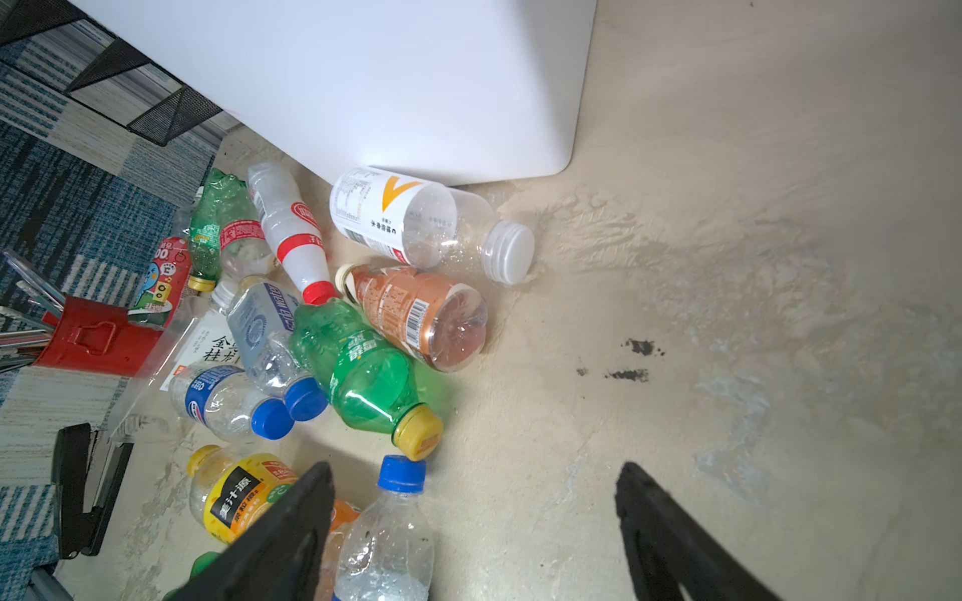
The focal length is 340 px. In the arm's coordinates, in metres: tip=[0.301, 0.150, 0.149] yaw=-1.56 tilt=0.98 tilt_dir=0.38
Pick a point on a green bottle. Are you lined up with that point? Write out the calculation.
Green bottle: pixel (366, 372)
Spot straight below the gripper: (581, 476)
Offset right in the picture ≈ -0.128 m
Offset up in the picture ≈ 0.058 m
Picture right, in the arm's axes = (cos(yaw), sin(yaw)) = (cos(-1.56), sin(-1.56)) = (0.011, -1.000)
Picture up, in the arm's axes = (-sin(yaw), cos(yaw)) = (1.000, 0.011)
Move = offset right * picture right + offset up * picture up = -0.128 * (0.011, -1.000) + 0.058 * (1.000, 0.011) = (0.057, 0.129) m
Goal = tip + move = (0.301, 0.150) + (0.057, 0.129) = (0.358, 0.279) m
Distance to move = sqrt(0.057^2 + 0.129^2) = 0.141 m
Lined up (within 0.02 m)? 0.141 >= 0.02, so no
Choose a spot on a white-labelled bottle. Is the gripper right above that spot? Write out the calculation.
White-labelled bottle: pixel (429, 224)
Spot straight below the gripper: (581, 476)
Offset right in the picture ≈ -0.083 m
Offset up in the picture ≈ 0.160 m
Picture right, in the arm's axes = (cos(yaw), sin(yaw)) = (cos(-1.56), sin(-1.56)) = (0.011, -1.000)
Picture up, in the arm's axes = (-sin(yaw), cos(yaw)) = (1.000, 0.011)
Move = offset right * picture right + offset up * picture up = -0.083 * (0.011, -1.000) + 0.160 * (1.000, 0.011) = (0.159, 0.085) m
Goal = tip + move = (0.301, 0.150) + (0.159, 0.085) = (0.460, 0.235) m
Distance to move = sqrt(0.159^2 + 0.085^2) = 0.180 m
Lined up (within 0.02 m)? 0.180 >= 0.02, so no
